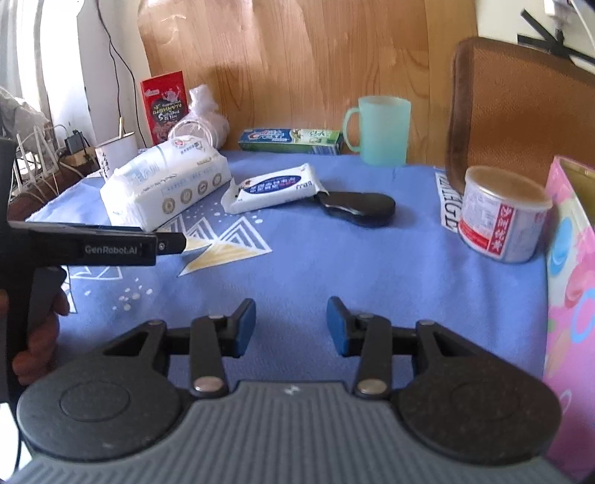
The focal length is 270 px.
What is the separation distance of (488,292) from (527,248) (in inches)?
2.48

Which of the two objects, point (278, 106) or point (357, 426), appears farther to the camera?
point (278, 106)

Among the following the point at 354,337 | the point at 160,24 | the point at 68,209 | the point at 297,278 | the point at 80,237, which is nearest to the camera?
the point at 354,337

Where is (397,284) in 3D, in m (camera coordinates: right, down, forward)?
(0.073, 0.031, 0.176)

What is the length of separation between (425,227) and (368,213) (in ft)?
0.179

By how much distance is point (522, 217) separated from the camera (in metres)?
0.153

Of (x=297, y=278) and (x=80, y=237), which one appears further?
(x=297, y=278)

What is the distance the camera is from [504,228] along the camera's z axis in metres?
0.165

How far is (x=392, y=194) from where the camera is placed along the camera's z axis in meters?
0.295

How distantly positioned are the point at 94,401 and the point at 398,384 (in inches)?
4.55

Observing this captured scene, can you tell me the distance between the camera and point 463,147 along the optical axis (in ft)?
1.205

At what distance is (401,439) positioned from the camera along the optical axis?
3.9 cm

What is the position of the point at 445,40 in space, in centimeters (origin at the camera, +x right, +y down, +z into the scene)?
(25.3, -32.3, 30.9)

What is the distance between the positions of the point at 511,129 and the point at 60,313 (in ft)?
1.946

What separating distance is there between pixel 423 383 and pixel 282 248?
0.182m

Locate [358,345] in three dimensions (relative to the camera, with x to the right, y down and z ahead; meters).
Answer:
(0.024, 0.037, 0.089)

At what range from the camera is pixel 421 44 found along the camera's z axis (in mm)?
335

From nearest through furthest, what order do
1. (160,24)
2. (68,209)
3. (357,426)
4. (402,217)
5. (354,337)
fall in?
(357,426)
(354,337)
(402,217)
(68,209)
(160,24)

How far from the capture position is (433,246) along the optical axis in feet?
0.667

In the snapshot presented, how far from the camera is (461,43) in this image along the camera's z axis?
29.3cm

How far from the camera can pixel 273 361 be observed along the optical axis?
0.462 ft

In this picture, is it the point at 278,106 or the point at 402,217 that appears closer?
the point at 402,217

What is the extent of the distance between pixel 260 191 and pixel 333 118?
0.940ft
